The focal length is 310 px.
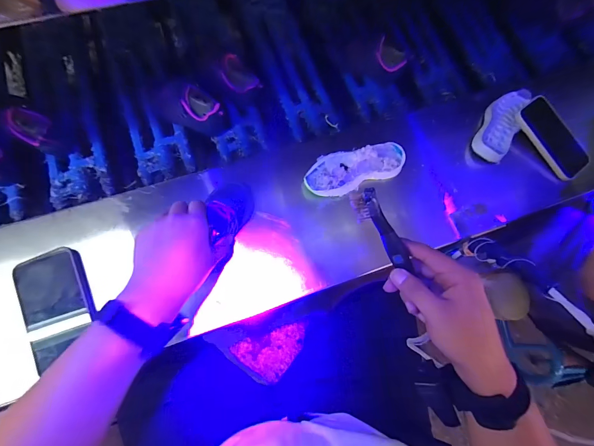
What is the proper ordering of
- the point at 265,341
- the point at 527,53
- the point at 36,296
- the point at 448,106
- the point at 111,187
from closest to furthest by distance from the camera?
the point at 36,296
the point at 111,187
the point at 448,106
the point at 527,53
the point at 265,341

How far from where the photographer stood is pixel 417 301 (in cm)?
32.3

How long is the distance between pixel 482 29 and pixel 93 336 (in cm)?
99.5

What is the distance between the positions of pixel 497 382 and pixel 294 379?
39.5 centimetres

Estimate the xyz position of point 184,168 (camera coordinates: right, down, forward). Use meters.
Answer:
(-0.199, -0.096, 0.551)

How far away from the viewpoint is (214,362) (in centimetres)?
59.1

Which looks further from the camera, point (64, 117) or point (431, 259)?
point (64, 117)

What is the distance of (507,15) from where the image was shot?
761mm

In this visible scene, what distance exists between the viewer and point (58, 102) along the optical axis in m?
0.580

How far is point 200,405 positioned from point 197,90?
21.66 inches

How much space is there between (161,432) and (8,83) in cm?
72.2

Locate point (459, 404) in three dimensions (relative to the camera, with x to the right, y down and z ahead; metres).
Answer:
(0.164, 0.183, 0.314)

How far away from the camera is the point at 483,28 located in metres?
0.774

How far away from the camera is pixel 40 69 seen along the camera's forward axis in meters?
0.602

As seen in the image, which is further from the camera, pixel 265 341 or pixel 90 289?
pixel 265 341

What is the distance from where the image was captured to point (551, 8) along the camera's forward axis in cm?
69.9

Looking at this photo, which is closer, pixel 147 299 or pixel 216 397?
pixel 147 299

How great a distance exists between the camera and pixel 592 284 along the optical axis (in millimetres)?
480

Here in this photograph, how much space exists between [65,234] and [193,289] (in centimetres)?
26.1

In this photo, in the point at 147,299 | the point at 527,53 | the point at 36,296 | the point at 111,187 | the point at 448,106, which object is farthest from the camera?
the point at 527,53

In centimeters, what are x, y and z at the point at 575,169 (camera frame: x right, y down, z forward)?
(53.1, -10.1, 59.5)

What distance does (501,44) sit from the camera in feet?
2.450

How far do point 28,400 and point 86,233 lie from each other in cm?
26.7
